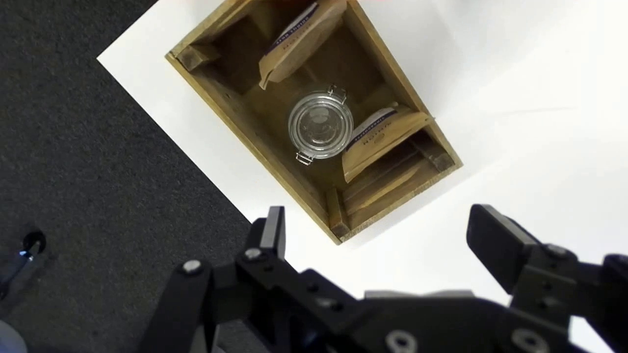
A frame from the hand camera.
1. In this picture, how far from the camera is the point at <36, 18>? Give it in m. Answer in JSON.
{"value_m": 1.186}
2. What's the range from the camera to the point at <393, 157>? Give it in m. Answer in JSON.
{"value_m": 0.604}
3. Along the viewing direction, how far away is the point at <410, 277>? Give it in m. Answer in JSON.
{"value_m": 0.715}
